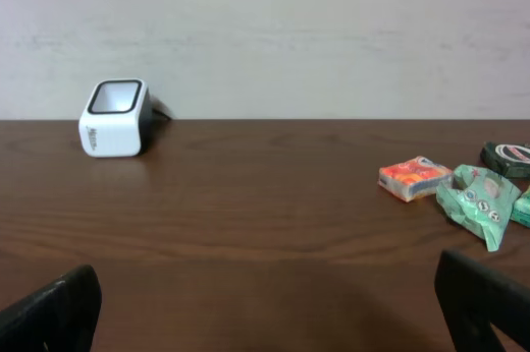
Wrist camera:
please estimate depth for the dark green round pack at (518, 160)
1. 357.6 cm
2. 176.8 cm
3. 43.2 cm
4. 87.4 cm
3
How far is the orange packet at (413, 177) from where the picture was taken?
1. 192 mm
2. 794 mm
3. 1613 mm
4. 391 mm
4
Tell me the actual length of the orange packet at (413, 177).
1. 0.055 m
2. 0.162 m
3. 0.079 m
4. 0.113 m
3
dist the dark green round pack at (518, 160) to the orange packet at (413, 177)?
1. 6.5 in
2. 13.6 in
1
